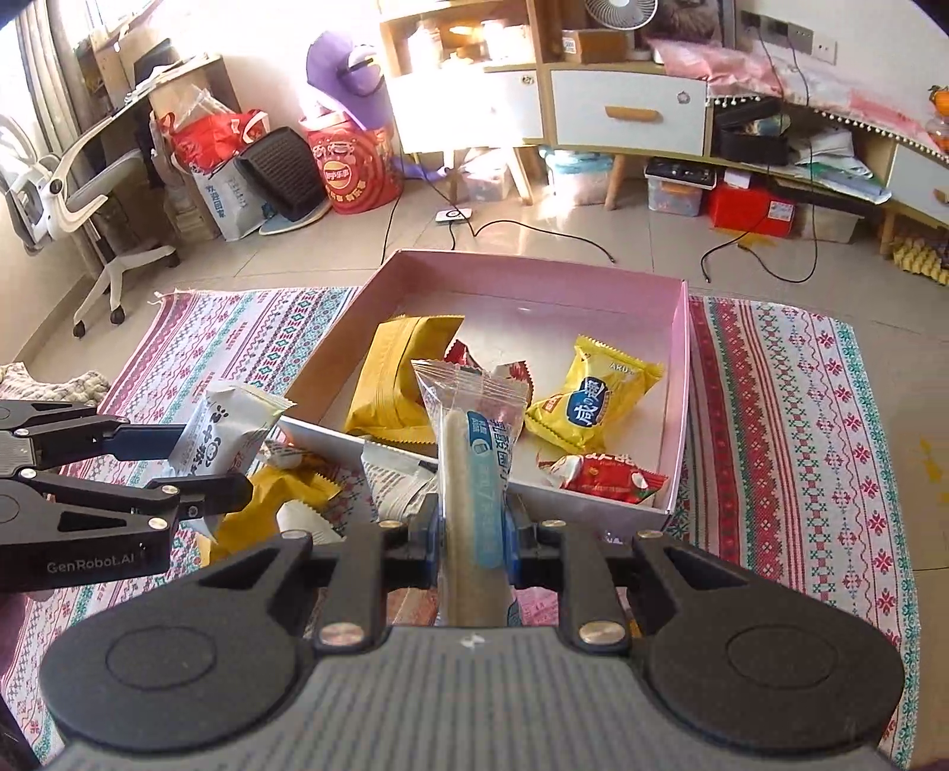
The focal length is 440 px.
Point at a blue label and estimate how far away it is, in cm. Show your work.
Pixel: (585, 405)
Edges: (569, 395), (604, 407)
Span in the image = √((604 − 569)² + (407 − 395)²) = 37 px
Real span ≈ 2.2 cm
Depth = focal length × real span ÷ span in the image = 440 × 2.2 ÷ 37 = 26.2 cm
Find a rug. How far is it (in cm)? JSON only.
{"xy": [789, 488], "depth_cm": 23.0}
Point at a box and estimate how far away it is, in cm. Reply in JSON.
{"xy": [585, 46], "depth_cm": 71.9}
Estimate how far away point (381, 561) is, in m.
0.08
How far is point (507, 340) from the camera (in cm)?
35.0
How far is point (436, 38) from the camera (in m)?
0.83
